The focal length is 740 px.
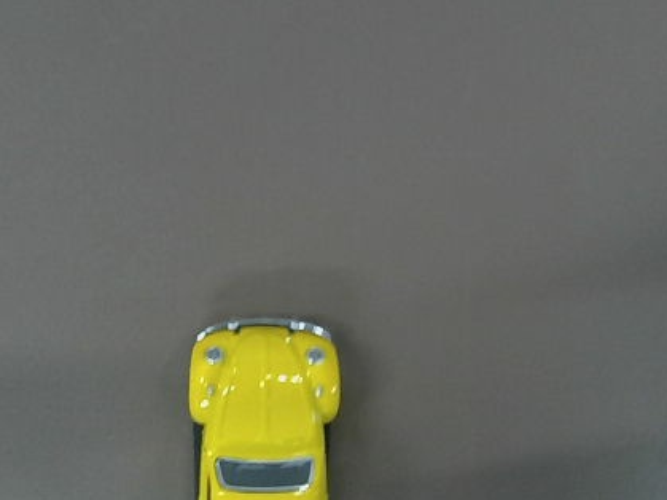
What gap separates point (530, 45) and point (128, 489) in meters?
0.200

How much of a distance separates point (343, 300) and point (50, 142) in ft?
0.345

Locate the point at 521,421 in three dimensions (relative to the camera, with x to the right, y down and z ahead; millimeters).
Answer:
(67, 62, 268)

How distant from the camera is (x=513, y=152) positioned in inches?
9.47

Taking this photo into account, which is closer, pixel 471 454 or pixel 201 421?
pixel 201 421

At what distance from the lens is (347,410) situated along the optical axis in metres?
0.259

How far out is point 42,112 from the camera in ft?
0.713

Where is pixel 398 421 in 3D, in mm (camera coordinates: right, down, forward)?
(23, 61, 263)

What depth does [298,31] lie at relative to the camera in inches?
8.73

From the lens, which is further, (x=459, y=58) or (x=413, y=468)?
(x=413, y=468)

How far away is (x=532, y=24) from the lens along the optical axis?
0.230 meters

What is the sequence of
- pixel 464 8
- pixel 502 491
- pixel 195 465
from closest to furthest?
1. pixel 464 8
2. pixel 195 465
3. pixel 502 491

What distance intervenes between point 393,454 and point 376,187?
0.099 meters

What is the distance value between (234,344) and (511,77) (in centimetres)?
11.8

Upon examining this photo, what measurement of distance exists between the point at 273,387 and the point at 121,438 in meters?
0.064

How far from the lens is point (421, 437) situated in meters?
0.266

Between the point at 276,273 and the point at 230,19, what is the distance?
79 mm

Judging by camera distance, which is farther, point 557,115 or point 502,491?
point 502,491

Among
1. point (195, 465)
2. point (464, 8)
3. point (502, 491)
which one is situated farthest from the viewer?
point (502, 491)

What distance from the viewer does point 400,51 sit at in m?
0.228

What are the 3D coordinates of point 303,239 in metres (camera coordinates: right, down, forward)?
(-0.010, -0.003, 0.240)

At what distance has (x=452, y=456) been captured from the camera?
0.884 feet

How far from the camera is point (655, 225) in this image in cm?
25.3
